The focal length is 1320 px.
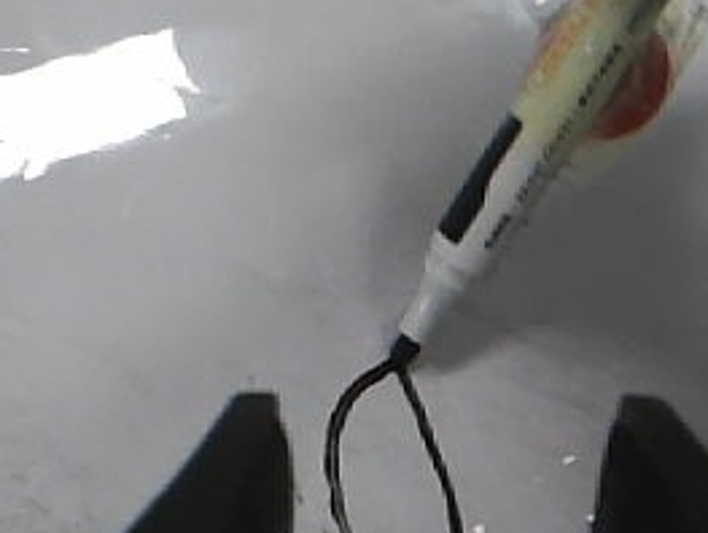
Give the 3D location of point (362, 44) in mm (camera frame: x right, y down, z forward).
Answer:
(2, -53, 313)

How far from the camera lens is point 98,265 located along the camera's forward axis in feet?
0.85

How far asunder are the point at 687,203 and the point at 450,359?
0.300 feet

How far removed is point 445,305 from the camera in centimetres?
28.8

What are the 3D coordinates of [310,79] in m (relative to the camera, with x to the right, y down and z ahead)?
(-0.010, -0.043, 0.302)

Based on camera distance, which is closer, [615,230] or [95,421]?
[95,421]

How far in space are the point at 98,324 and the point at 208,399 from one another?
25 mm

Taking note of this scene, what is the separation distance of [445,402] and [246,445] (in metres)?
0.18

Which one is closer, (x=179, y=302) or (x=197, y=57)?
(x=179, y=302)

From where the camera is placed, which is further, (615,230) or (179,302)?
(615,230)

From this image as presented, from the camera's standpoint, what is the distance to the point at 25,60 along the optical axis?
10.70 inches

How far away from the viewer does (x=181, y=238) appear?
26.9 centimetres

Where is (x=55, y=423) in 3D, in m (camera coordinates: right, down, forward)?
(-0.052, 0.027, 0.242)

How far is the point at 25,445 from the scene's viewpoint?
23.9 cm

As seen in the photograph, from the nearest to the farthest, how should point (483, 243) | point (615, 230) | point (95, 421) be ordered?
point (95, 421) < point (483, 243) < point (615, 230)

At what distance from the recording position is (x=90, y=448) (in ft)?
0.80

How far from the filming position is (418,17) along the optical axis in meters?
0.33

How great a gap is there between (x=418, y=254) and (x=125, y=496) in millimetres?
86

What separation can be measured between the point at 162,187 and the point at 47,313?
3.7 cm

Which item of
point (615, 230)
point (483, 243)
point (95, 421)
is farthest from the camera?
point (615, 230)

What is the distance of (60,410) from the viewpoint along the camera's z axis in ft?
0.80

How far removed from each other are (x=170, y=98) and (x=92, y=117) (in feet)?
0.06

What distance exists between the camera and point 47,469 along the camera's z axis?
0.781ft
